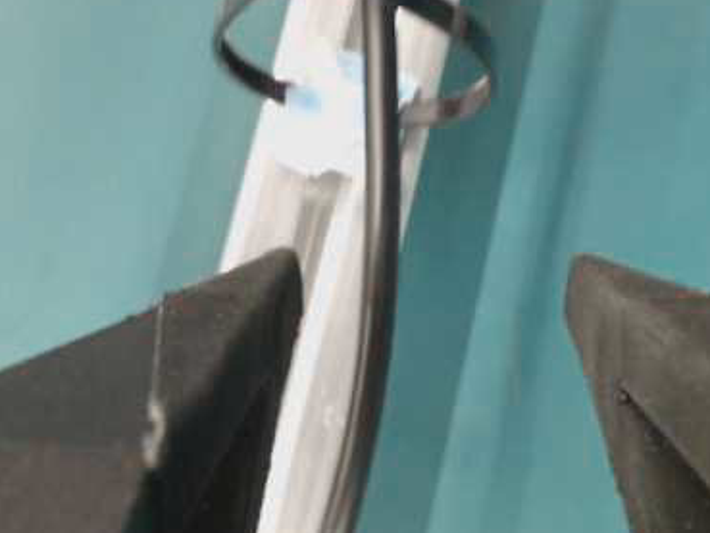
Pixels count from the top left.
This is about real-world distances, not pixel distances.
Point (83,522) and point (530,439) sit about 18 cm from each other.
For point (83,522) versus point (530,439), the deeper object is point (530,439).
The photo places point (29,355) at a depth of 23 cm.
